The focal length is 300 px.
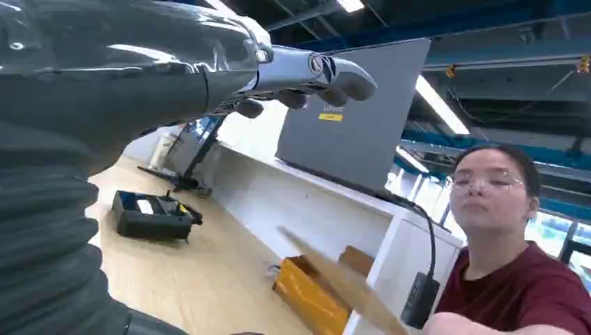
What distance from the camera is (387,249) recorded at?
39.4cm

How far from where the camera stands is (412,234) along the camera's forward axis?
1.321 ft

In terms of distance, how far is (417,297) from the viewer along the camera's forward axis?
0.38 m

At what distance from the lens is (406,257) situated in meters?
0.41
